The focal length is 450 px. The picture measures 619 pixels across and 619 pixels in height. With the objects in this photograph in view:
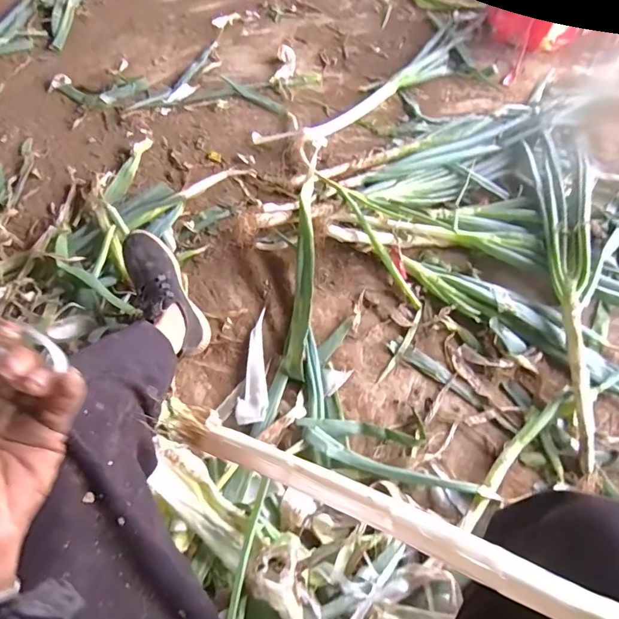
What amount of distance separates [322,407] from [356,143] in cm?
77.9

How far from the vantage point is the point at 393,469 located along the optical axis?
0.755m

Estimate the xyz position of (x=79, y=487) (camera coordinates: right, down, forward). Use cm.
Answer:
(-19.9, 15.4, 38.8)

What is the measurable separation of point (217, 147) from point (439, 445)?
91.5 cm

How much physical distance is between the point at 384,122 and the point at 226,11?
0.775m

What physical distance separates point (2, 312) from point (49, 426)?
691mm

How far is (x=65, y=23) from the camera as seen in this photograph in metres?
1.481

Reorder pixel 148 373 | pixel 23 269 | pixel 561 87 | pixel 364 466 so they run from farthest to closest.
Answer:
pixel 561 87 > pixel 23 269 > pixel 364 466 > pixel 148 373

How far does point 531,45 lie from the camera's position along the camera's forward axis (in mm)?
1498

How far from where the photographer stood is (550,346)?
89.4 centimetres

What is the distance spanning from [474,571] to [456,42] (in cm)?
168.9

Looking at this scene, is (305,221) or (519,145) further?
(519,145)

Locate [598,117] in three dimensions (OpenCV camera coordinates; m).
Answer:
(0.836, -0.554, 1.300)

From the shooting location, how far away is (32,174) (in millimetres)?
1102

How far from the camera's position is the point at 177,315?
796 millimetres

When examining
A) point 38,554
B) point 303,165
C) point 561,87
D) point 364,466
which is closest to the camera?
point 38,554

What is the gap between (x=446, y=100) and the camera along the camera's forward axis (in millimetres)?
1364

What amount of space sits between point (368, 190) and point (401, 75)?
20.79 inches

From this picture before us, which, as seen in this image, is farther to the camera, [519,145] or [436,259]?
[519,145]

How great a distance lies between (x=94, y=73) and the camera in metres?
1.330

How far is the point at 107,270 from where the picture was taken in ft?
3.105

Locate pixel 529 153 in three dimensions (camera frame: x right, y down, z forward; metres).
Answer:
(0.561, -0.398, 1.149)

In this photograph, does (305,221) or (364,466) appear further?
(305,221)
